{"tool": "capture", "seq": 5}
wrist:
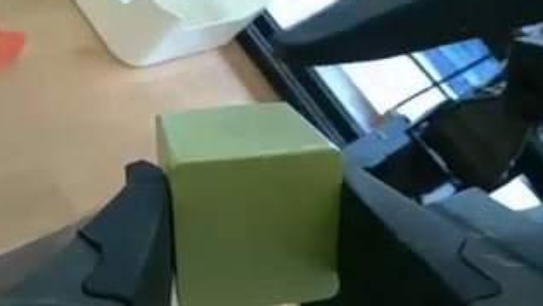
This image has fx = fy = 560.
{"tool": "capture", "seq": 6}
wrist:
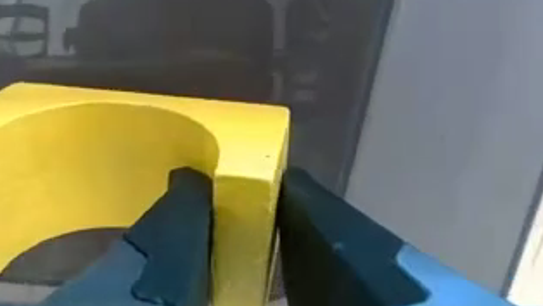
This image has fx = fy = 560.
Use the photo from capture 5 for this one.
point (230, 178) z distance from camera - 0.093 metres
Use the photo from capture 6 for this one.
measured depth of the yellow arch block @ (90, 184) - 0.119 metres
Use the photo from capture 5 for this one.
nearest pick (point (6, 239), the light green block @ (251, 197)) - The light green block @ (251, 197)
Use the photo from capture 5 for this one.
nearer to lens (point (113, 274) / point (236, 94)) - Point (113, 274)
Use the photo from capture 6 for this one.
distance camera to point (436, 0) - 0.147 metres
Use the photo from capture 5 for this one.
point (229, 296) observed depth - 0.101 metres
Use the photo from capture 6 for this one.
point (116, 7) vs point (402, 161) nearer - Point (116, 7)
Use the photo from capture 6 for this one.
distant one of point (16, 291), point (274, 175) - Point (16, 291)
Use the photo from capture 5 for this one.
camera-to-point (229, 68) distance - 0.645 metres
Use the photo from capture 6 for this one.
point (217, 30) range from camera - 0.137 metres
